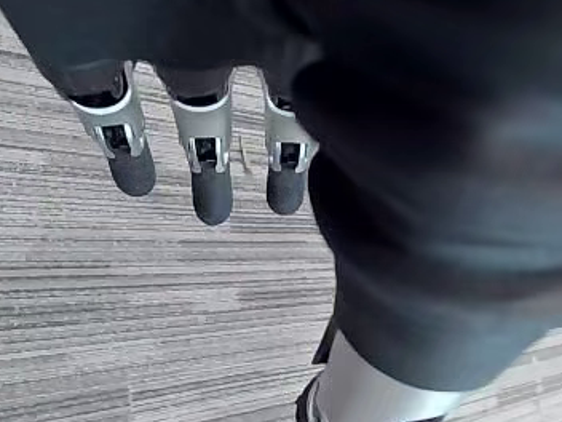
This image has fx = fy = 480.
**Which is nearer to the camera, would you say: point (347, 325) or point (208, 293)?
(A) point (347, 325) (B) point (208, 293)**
(A) point (347, 325)

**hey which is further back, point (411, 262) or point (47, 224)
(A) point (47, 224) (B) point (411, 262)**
(A) point (47, 224)

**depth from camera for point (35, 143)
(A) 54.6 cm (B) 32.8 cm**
(A) 54.6 cm

